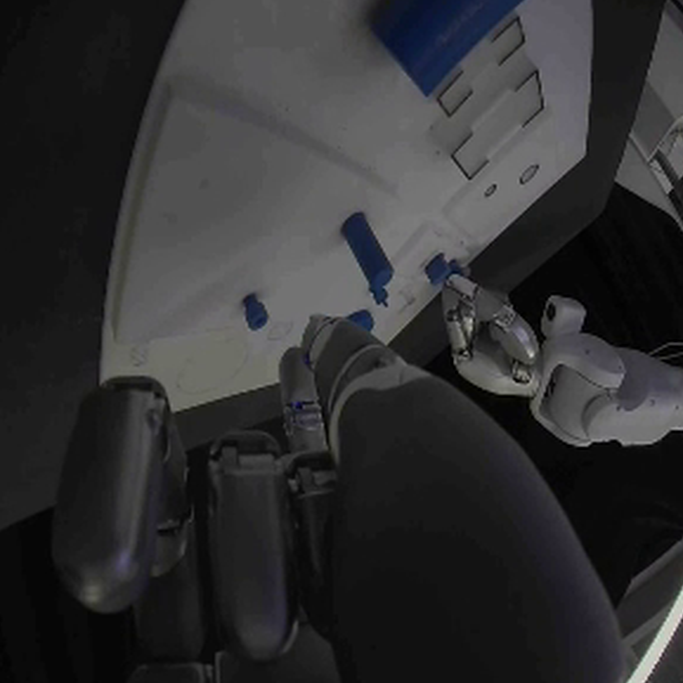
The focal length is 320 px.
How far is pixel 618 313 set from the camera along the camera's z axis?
37.22 inches

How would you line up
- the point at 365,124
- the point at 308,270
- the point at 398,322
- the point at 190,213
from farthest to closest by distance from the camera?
1. the point at 398,322
2. the point at 308,270
3. the point at 365,124
4. the point at 190,213

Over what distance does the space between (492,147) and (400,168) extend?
0.206 feet

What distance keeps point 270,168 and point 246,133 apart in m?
0.020

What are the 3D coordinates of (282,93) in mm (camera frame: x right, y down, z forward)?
(-25, -83, 120)

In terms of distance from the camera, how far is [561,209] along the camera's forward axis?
41.0 cm

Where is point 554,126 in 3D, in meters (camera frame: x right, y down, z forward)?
(0.173, -0.158, 0.217)

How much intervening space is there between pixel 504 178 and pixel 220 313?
0.245 m

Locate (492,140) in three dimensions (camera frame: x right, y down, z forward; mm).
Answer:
(93, -108, 180)

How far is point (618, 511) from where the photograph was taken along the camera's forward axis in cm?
80.3

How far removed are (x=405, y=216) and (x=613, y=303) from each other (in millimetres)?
1228

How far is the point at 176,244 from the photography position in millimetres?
131

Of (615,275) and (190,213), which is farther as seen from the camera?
(615,275)

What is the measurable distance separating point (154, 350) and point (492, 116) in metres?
0.238

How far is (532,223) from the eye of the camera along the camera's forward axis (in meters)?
0.401

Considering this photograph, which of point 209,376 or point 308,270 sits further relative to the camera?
point 209,376

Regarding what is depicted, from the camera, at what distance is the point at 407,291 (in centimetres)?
36.6

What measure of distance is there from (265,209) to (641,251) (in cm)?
151.9

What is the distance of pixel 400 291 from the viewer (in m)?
0.359

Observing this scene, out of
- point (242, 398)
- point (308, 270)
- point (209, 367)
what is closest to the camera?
point (308, 270)

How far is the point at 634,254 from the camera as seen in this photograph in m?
0.957

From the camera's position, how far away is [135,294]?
0.134 m
